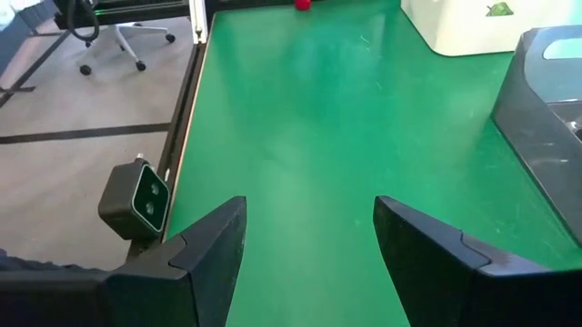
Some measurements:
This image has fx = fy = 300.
dist the surface at (366,309) to the surface at (32,177)? approx. 173.1 centimetres
Distance of the surface at (366,309) from the lens? approx. 19.5 centimetres
distance from camera to the surface at (437,298)? approx. 7.0 centimetres
